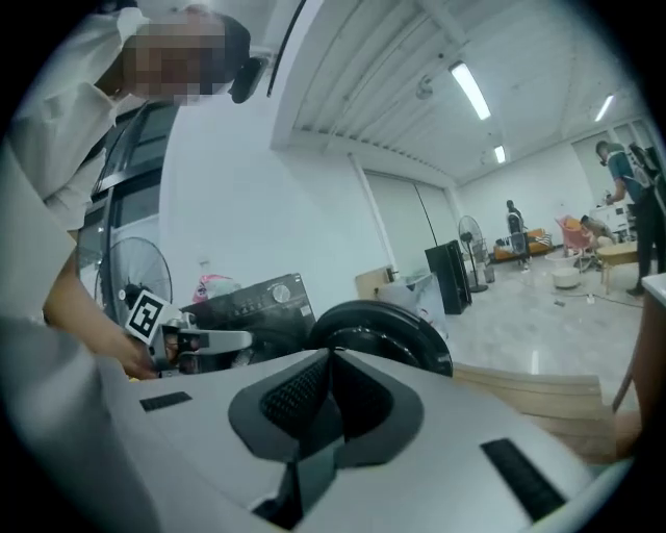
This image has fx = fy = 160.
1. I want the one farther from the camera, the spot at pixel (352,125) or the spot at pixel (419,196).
spot at pixel (419,196)
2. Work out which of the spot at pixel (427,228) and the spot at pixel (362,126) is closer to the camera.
spot at pixel (362,126)
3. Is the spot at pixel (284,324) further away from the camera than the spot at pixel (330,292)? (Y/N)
N.
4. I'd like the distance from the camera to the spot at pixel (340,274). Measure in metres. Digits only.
1.66
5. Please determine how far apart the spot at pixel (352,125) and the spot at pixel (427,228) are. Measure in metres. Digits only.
2.49
